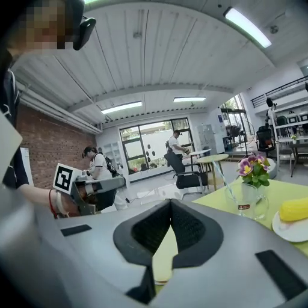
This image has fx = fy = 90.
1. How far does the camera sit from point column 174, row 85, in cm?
225.3 centimetres
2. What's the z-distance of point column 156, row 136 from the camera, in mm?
4464 millimetres
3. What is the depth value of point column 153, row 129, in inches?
175.1 inches
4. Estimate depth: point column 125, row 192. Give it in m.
3.112 metres
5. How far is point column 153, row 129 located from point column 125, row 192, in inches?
122.2 inches
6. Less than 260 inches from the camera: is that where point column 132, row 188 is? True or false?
true
